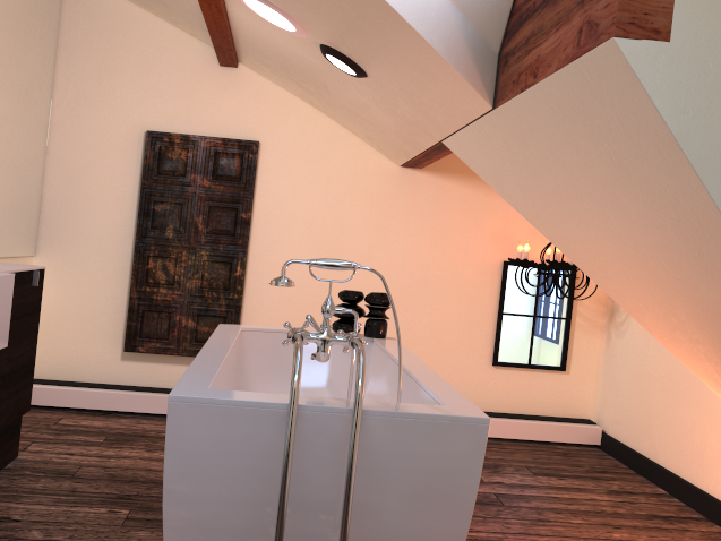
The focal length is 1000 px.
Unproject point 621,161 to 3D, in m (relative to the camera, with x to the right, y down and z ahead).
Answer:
(0.67, -0.28, 2.54)

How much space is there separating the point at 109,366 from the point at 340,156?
71.5 inches

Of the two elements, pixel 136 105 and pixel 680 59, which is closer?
pixel 680 59

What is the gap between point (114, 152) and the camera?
581cm

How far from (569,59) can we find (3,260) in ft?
11.8

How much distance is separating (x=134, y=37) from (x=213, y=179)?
94 cm

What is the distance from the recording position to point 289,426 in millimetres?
2440

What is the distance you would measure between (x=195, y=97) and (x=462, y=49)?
9.58ft

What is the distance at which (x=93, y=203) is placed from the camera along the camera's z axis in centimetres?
580

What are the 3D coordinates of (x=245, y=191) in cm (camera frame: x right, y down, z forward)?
(-67, -46, 581)

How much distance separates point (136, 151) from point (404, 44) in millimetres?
2877

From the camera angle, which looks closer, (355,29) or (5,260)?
(355,29)

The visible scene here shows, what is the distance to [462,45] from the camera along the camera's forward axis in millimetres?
3239

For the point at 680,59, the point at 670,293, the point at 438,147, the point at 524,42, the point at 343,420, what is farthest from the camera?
the point at 438,147

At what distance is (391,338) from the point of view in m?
4.51

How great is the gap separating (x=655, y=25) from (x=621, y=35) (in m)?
0.08

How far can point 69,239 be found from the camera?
579 cm

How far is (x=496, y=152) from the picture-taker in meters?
3.66

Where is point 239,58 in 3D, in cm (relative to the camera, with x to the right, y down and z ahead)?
(-69, -121, 570)

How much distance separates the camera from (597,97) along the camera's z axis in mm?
2446

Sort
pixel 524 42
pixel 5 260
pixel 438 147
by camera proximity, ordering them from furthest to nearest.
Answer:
pixel 5 260
pixel 438 147
pixel 524 42

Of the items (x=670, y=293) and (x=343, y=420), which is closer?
(x=343, y=420)

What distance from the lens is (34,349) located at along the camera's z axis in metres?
4.42
